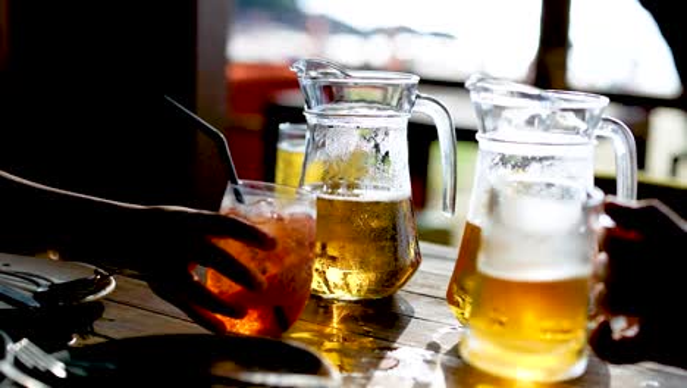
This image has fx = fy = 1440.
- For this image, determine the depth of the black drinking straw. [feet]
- Looks like 4.1 feet.
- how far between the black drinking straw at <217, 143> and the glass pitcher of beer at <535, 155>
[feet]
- Estimated: 0.9 feet.
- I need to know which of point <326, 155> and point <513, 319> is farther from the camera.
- It would be point <326, 155>.
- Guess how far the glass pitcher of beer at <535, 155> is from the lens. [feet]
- Around 3.9 feet.
